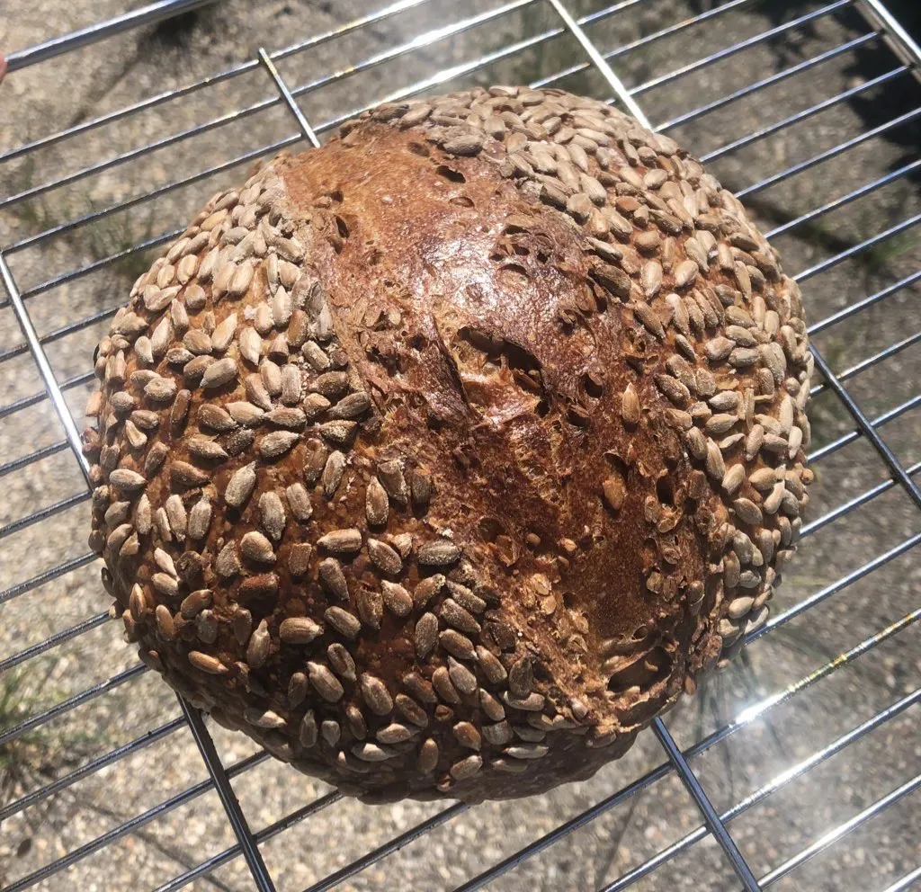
Depth reading at the round sourdough loaf near column 456, row 445?
Relative to the camera, the round sourdough loaf near column 456, row 445 sits at a depth of 0.351 m.
In the actual world, the round sourdough loaf near column 456, row 445 is how far from pixel column 250, row 617?
The round sourdough loaf near column 456, row 445 and pixel column 250, row 617 are 0.070 m apart.
From where this photo was taken, how far away is pixel column 250, row 617?
Pixel column 250, row 617 lies at roughly 0.355 m from the camera.
What's the z-distance of pixel column 314, row 431 from the camera?
Pixel column 314, row 431 is at a depth of 0.350 m.
